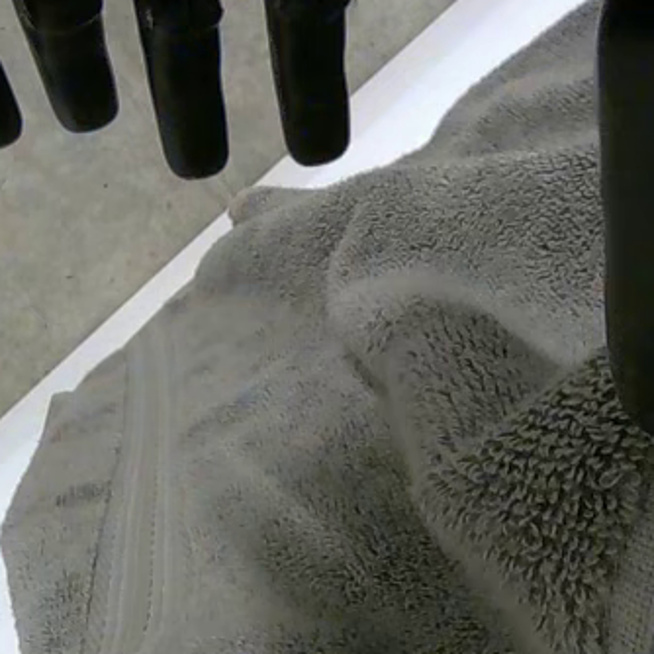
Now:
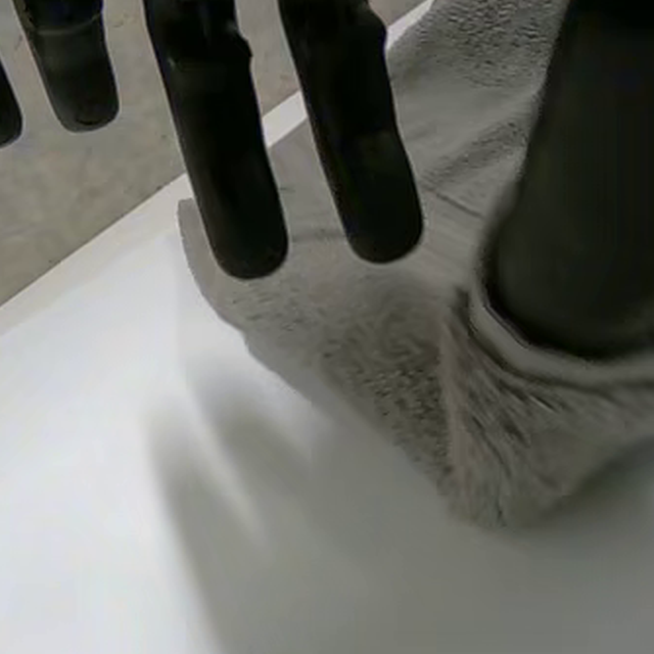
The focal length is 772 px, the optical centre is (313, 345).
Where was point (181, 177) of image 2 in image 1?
[65, 359]
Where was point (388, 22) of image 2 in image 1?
[241, 191]
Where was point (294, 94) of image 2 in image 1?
[162, 268]
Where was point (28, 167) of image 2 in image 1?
out of view
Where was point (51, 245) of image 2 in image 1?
out of view
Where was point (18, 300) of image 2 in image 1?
out of view
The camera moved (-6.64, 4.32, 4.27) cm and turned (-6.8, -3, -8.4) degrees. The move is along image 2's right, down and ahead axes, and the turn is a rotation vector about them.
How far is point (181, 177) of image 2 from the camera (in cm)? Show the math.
In image 1: (65, 359)
Lens distortion: small
Corrected for the turn = (65, 359) rotated by (6.8, 3, 8.4) degrees = (114, 235)
Shift in x = 114 - 181 = -67 px
Pixels from centre = 114 - 313 = -199 px
Depth = (focal length · move right - pixels from centre · move ahead) / shift = (772 · (-6.64) - (-199) · 4.27) / (-67) = (-5126.08 - (-849.73)) / (-67) = -4276.35 / (-67) = 63.8 cm
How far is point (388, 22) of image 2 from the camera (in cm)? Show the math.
In image 1: (241, 191)
Lens distortion: small
Corrected for the turn = (241, 191) rotated by (6.8, 3, 8.4) degrees = (311, 88)
Shift in x = 311 - 388 = -77 px
Pixels from centre = 311 - 313 = -2 px
Depth = (focal length · move right - pixels from centre · move ahead) / shift = (772 · (-6.64) - (-2) · 4.27) / (-77) = (-5126.08 - (-8.54)) / (-77) = -5117.54 / (-77) = 66.5 cm
